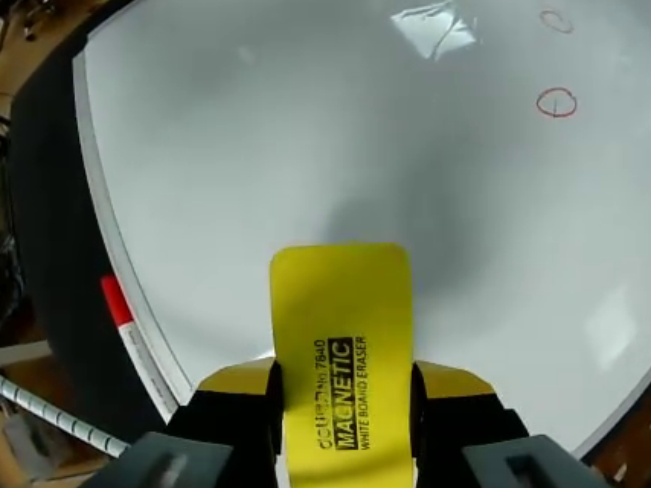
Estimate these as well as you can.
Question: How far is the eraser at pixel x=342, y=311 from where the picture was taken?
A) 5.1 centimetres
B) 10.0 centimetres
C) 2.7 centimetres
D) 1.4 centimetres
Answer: B)

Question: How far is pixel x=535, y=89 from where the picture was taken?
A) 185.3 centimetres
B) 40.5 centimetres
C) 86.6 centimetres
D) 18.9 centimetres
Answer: D)

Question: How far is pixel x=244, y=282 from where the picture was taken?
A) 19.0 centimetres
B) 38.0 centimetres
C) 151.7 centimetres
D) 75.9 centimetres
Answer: A)

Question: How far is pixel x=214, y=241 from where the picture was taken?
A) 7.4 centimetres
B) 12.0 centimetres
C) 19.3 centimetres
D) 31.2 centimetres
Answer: C)

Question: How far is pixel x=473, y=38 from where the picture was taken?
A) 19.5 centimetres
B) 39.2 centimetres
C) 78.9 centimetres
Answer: A)

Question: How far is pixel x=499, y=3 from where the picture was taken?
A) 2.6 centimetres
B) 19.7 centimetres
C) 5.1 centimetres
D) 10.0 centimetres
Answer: B)

